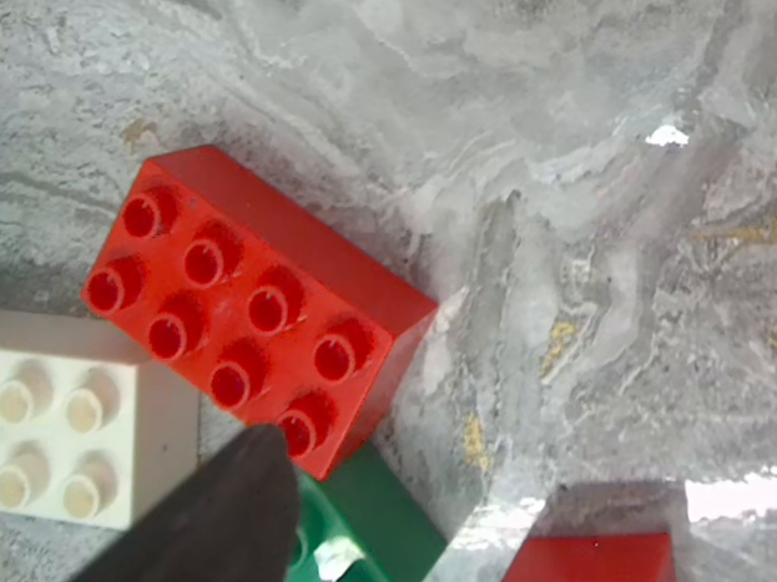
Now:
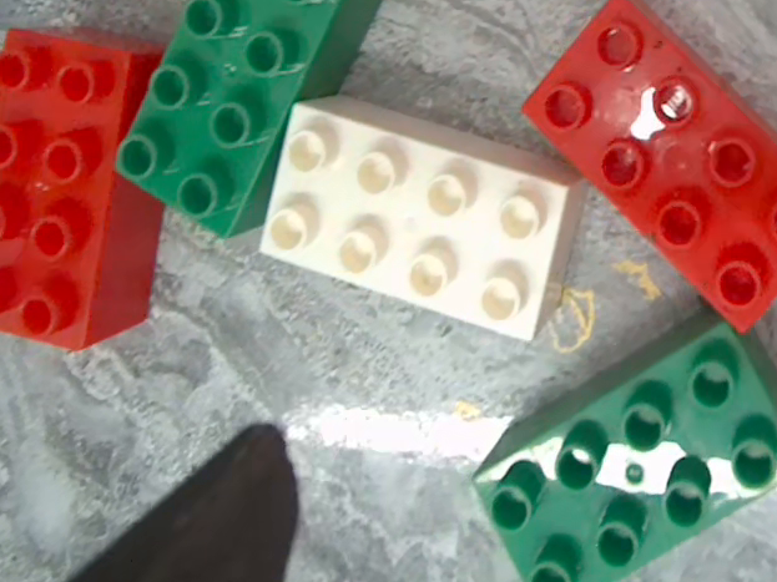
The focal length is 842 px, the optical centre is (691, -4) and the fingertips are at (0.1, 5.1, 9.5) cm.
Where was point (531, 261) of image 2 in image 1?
[115, 449]
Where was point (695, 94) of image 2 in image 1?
[226, 247]
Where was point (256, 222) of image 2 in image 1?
out of view
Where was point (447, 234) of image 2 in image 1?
[33, 438]
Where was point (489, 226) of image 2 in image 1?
[62, 423]
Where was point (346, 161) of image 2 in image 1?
out of view
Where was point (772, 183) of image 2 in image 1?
[316, 323]
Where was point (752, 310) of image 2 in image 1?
[314, 457]
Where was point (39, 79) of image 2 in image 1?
out of view
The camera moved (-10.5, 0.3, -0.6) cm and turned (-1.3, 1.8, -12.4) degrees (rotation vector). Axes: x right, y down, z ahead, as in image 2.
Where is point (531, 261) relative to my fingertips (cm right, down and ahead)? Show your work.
Match in image 1: (115, 449)
Lens distortion: small
Corrected for the turn = (115, 449) rotated by (1.3, -1.8, 12.4) degrees = (-2, 297)
Shift in x = -2 − 531 = -533 px
Pixels from centre = -2 − 691 = -693 px
Depth = (focal length × move right − pixels from centre × move ahead) ÷ shift = (842 × (-10.5) − (-693) × (-0.6)) ÷ (-533) = (-8841 − 415.8) ÷ (-533) = -9256.8 ÷ (-533) = 17.4 cm
Right of the camera ≈ -3.3 cm
Down from the camera ≈ 5.1 cm
From the fingertips = (right, down, depth) − fingertips = (-3.3, 5.1, 17.4) − (0.1, 5.1, 9.5) = (-3.4, 0.0, 7.9) cm
Between the fingers? no
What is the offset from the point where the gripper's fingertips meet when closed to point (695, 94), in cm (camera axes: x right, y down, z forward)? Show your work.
Match in image 1: (226, 247)
Lens distortion: small
Corrected for the turn = (226, 247) rotated by (1.3, -1.8, 12.4) degrees = (152, 121)
Shift in x = 152 − 695 = -543 px
Pixels from centre = 152 − 691 = -539 px
Depth = (focal length × move right − pixels from centre × move ahead) ÷ shift = (842 × (-10.5) − (-539) × (-0.6)) ÷ (-543) = (-8841 − 323.4) ÷ (-543) = -9164.4 ÷ (-543) = 16.9 cm
Right of the camera ≈ 0.1 cm
Down from the camera ≈ 1.8 cm
From the fingertips = (right, down, depth) − fingertips = (0.1, 1.8, 16.9) − (0.1, 5.1, 9.5) = (0.0, -3.3, 7.4) cm
Between the fingers? no
